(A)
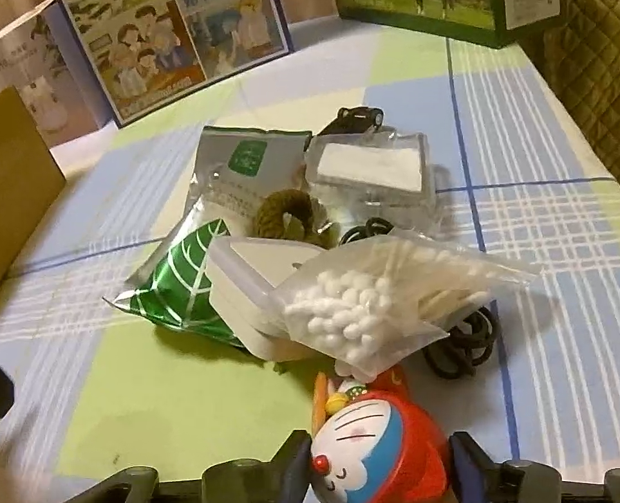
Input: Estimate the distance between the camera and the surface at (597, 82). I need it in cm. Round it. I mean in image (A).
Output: about 54 centimeters
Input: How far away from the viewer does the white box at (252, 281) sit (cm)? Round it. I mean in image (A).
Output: about 18 centimeters
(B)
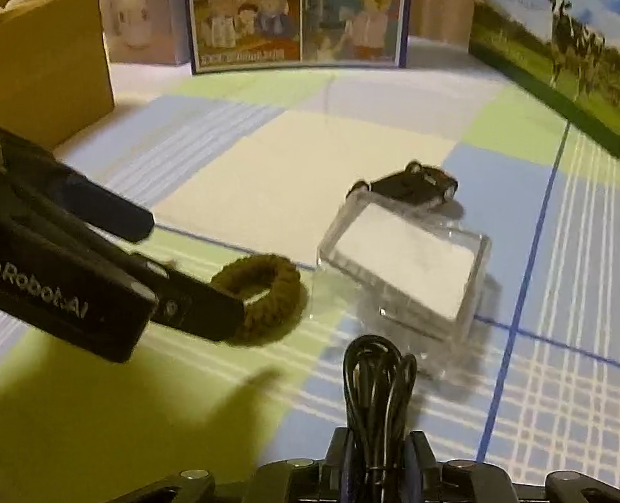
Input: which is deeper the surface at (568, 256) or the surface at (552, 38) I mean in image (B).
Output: the surface at (552, 38)
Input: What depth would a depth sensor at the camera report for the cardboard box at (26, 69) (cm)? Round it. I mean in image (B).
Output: about 32 centimeters
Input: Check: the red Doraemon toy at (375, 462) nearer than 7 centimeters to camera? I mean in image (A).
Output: no
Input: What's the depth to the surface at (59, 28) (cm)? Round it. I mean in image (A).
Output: about 46 centimeters
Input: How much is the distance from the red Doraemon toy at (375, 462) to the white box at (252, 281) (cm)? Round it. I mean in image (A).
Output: about 9 centimeters
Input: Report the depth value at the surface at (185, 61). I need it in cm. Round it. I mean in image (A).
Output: about 50 centimeters
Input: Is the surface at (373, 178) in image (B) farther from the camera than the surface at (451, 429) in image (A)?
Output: yes
